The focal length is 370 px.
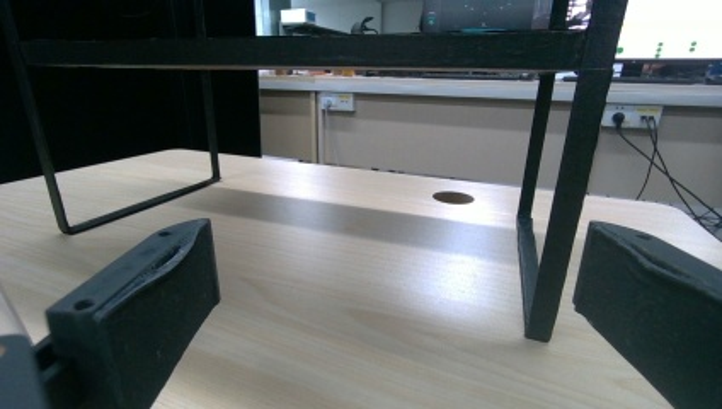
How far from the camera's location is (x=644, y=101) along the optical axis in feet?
4.468

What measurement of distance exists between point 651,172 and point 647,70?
0.485m

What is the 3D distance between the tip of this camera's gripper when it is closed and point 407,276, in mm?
155

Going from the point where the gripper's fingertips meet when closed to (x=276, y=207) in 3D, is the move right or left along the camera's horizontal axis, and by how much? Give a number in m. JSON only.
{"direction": "left", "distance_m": 0.098}

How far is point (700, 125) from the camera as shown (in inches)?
52.35

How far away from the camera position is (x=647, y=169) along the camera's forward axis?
142.3 cm

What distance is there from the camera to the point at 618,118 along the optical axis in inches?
55.48

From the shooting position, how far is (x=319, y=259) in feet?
0.928

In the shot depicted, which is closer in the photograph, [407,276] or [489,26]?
[407,276]

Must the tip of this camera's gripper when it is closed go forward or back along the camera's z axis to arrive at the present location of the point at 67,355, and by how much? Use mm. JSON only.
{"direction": "back", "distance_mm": 57}

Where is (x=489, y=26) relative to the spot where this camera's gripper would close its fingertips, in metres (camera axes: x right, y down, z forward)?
(0.623, -0.879, 1.692)

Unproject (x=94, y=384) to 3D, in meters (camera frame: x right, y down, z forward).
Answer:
(-0.041, 0.028, 0.057)

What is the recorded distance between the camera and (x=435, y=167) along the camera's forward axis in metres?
1.723

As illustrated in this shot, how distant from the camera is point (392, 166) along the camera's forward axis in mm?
1783

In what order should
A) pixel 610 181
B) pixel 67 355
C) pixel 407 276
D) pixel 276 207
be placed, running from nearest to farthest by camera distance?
pixel 67 355
pixel 407 276
pixel 276 207
pixel 610 181

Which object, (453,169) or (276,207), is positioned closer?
(276,207)

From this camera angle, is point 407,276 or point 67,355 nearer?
point 67,355

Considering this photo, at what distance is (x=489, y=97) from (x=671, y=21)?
80.9cm

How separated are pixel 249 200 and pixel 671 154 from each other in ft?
5.319

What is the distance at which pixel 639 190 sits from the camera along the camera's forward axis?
145.2cm

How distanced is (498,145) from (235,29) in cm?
113.7

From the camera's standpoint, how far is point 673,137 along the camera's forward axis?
1.364m

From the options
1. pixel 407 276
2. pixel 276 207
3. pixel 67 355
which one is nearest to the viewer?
pixel 67 355

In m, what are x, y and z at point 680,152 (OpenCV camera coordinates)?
(1.191, -0.194, 1.369)

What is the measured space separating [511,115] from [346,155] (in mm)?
768

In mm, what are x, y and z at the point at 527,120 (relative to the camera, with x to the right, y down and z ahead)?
(689, -349, 1528)

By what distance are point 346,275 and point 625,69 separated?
6.199 feet
